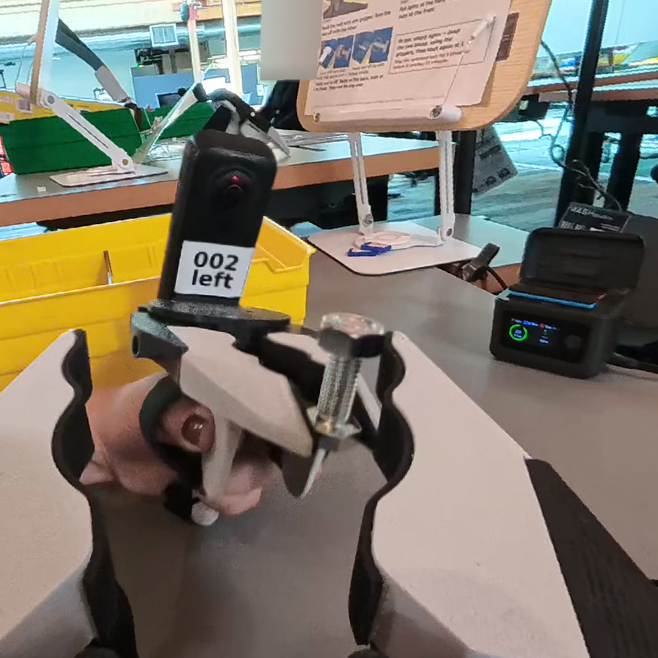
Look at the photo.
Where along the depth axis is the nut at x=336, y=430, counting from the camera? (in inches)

I'd estimate 5.9in.

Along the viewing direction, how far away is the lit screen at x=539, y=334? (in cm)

Somewhere near 41.5cm.

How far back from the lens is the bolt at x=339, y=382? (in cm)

Its depth is about 14.7cm.

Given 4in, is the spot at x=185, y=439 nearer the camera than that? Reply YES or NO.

NO

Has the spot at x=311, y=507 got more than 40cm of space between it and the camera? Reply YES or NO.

NO

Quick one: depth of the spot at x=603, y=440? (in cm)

It's about 34.3cm away.

